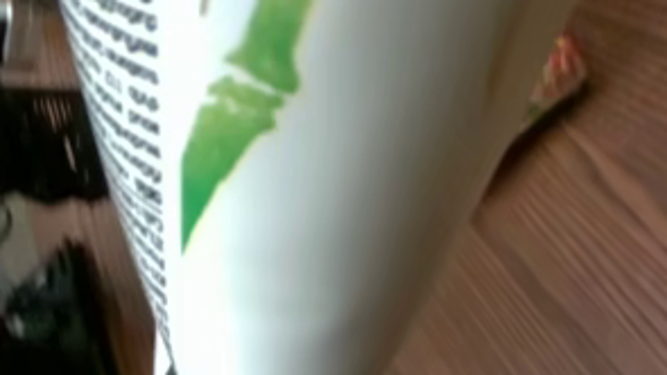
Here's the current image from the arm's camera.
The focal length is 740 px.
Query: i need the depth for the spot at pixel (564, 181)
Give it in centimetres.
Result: It's 42.3 centimetres away.
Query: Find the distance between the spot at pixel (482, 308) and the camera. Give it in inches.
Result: Roughly 16.8 inches.
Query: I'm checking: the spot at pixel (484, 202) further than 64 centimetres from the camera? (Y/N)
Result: N
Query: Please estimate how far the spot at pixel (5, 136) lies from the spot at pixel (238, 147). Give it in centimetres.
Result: roughly 42.8 centimetres
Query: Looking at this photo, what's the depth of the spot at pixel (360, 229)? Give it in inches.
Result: Estimated at 2.5 inches.
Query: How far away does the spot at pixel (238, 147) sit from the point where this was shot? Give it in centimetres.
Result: The spot at pixel (238, 147) sits about 6.1 centimetres away.
